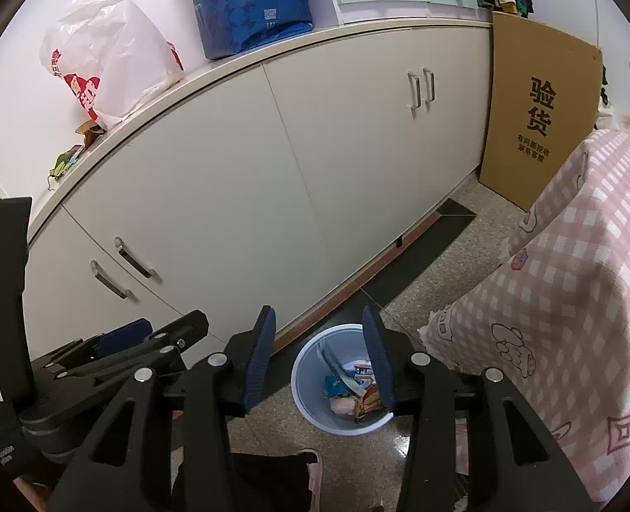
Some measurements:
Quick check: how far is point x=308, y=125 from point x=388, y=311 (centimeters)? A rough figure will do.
That's roughly 64 centimeters.

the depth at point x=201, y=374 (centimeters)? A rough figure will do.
Around 7 centimeters.

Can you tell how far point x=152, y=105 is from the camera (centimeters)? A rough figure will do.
Depth: 25 centimeters.

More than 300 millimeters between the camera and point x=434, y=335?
Yes.

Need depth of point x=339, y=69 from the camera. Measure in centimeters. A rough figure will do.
Approximately 38 centimeters.

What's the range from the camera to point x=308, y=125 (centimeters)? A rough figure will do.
About 42 centimeters from the camera.

